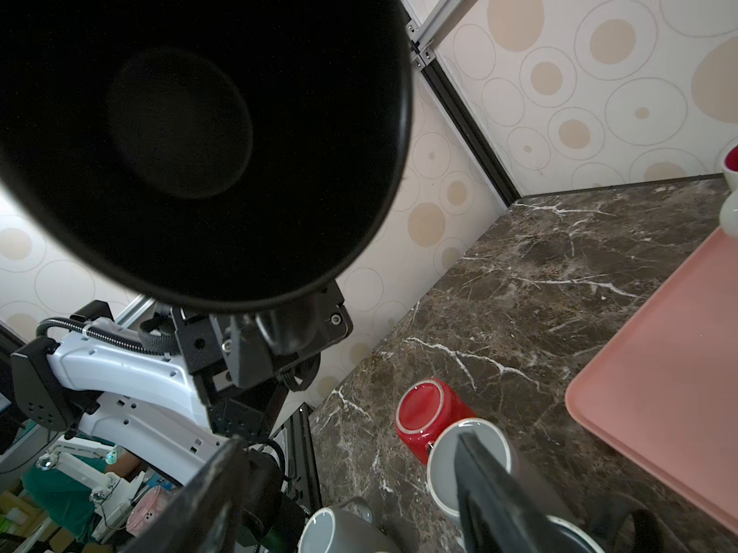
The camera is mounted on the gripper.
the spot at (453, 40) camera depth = 653 mm
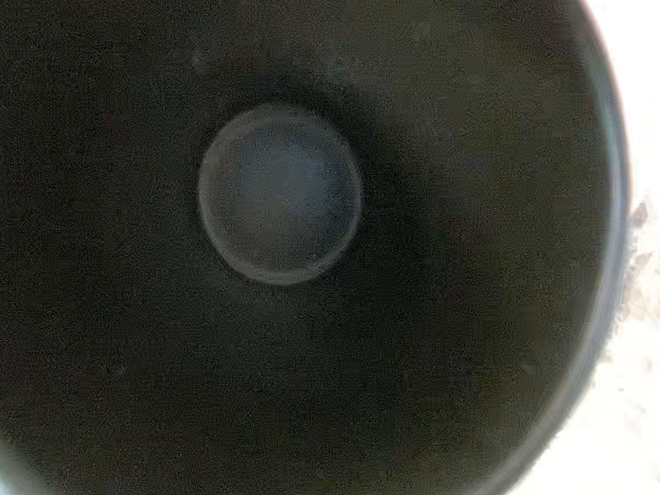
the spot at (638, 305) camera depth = 196 mm
